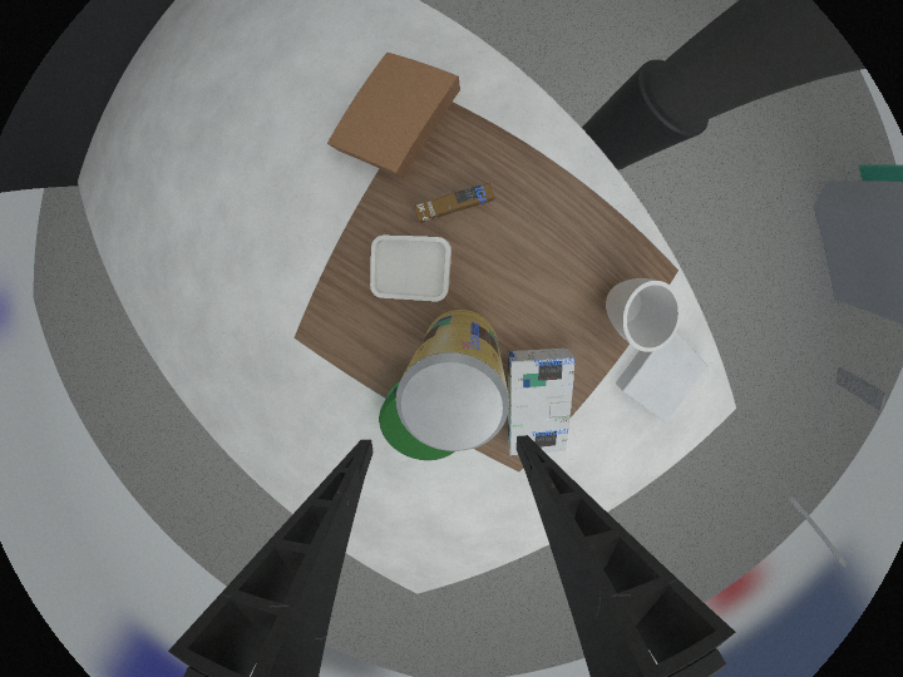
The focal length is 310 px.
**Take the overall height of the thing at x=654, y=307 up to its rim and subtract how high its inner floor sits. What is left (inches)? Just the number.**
2.1

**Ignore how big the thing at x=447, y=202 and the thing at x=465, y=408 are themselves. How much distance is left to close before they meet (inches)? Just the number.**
3.2

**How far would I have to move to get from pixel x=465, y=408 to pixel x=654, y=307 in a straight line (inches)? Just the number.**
8.0

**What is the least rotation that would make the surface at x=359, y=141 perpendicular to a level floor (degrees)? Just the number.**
90

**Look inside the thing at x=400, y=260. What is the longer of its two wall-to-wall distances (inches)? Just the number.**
2.4

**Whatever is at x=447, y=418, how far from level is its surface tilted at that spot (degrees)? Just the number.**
0

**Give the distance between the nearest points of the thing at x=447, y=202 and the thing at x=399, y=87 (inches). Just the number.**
1.2

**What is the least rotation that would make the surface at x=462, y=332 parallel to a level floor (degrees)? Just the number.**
90

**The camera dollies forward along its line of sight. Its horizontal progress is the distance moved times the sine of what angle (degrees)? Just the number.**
18

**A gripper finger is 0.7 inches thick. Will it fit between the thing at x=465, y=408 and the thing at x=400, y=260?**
nope

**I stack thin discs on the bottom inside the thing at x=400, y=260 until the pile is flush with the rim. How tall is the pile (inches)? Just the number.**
0.3

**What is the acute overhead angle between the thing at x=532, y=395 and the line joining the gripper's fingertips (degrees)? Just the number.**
86

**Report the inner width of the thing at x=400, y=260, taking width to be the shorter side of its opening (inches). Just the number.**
1.9

